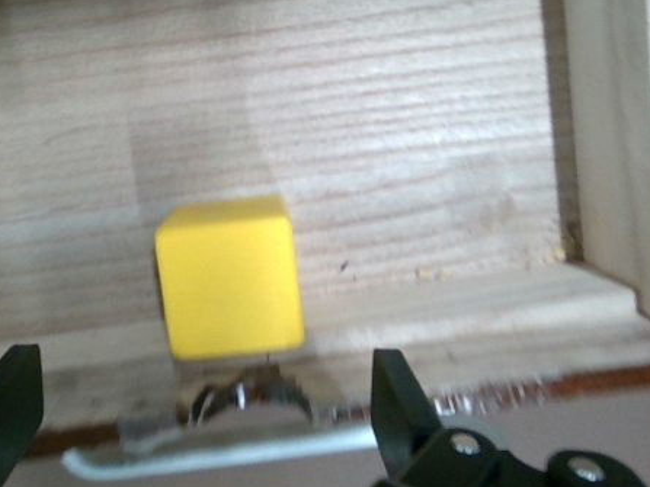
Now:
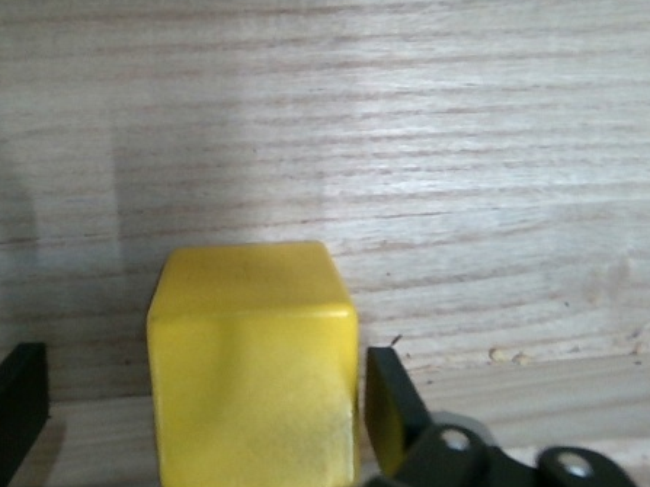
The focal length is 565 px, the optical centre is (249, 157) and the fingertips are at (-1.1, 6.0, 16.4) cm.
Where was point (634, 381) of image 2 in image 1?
[519, 280]
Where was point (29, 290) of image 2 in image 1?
[76, 243]
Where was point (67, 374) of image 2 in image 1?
[105, 305]
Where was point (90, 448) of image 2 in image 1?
[124, 345]
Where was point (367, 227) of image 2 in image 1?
[313, 182]
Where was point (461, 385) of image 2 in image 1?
[393, 294]
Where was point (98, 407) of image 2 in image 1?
[128, 327]
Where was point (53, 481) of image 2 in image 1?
[99, 364]
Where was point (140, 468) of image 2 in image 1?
[157, 351]
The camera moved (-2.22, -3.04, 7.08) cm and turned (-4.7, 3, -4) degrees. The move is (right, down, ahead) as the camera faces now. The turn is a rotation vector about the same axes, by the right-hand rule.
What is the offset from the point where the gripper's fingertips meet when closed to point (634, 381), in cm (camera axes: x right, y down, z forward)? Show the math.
In image 1: (519, 280)
Lens distortion: small
Without the rotation = (519, 280) rotated by (4.7, -3, 4) degrees = (473, 247)
Parallax in x = 473 - 634 = -161 px
Pixels from centre = 473 - 249 = 224 px
Depth = (focal length × move right - pixels from centre × move ahead) / parallax = (565 × (-2.22) - 224 × 7.08) / (-161) = (-1254.3 - 1585.92) / (-161) = -2840.22 / (-161) = 17.6 cm
Right of the camera ≈ 12.2 cm
Down from the camera ≈ 7.1 cm
From the fingertips = (right, down, depth) - fingertips = (12.2, 7.1, 17.6) - (-1.1, 6.0, 16.4) = (13.3, 1.1, 1.2) cm
Between the fingers? no
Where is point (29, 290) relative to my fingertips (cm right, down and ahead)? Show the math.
In image 1: (76, 243)
Lens distortion: small
Without the rotation = (76, 243) rotated by (4.7, -3, 4) degrees = (41, 184)
Parallax in y = 184 - 290 = -106 px
Pixels from centre = 184 - 157 = 27 px
Depth = (focal length × move down - pixels from centre × move ahead) / parallax = (565 × (-3.04) - 27 × 7.08) / (-106) = (-1717.6 - 191.16) / (-106) = -1908.76 / (-106) = 18.0 cm
Right of the camera = (x - centre x) × depth / focal length = (29 - 249) × 18.0 / 565 = -7.0 cm
Down from the camera = (y - centre y) × depth / focal length = (290 - 157) × 18.0 / 565 = 4.2 cm
From the fingertips = (right, down, depth) - fingertips = (-7.0, 4.2, 18.0) - (-1.1, 6.0, 16.4) = (-5.9, -1.8, 1.6) cm
Between the fingers? no
